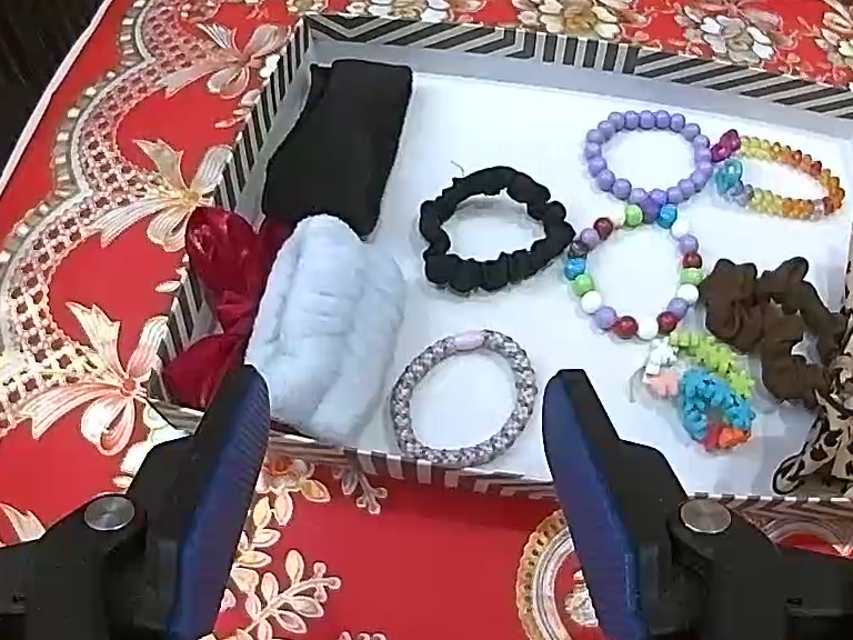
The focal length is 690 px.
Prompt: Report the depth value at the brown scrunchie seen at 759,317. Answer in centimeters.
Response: Roughly 26.1 cm.

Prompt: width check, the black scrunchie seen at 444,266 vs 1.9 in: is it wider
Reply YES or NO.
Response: YES

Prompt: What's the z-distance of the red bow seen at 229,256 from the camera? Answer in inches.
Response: The depth is 10.6 in.

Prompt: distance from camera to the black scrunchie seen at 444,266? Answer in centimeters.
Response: I'd say 29.0 cm.

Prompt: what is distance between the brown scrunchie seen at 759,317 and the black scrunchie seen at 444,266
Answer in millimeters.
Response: Somewhere around 138 mm.

